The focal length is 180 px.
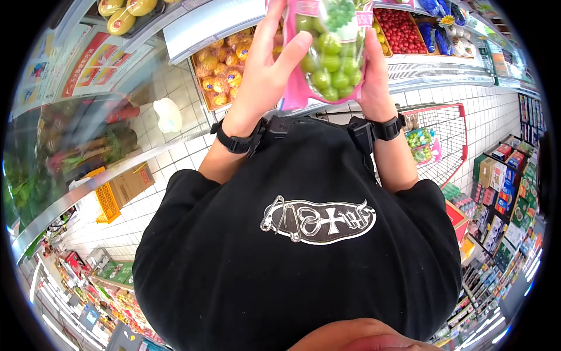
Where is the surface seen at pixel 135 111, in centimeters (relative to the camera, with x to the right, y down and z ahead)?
(-141.3, -64.9, 127.3)

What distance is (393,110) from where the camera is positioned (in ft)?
0.73

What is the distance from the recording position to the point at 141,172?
1434mm

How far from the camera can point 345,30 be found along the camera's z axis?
0.426ft

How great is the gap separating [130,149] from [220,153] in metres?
1.02

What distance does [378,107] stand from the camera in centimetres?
22.2

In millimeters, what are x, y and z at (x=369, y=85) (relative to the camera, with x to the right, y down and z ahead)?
(124, -123, 197)

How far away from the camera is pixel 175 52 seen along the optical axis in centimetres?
41.2

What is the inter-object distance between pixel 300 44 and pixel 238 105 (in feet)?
0.33

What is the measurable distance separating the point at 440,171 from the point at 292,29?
1.11 m

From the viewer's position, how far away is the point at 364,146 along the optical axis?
0.27 meters

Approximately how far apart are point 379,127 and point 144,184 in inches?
75.81

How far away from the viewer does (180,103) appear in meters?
1.32

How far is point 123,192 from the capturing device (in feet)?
3.82

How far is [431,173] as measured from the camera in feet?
2.49

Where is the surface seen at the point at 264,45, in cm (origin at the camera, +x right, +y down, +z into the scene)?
(-1.4, -13.9, 15.3)

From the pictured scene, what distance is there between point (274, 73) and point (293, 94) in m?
0.07
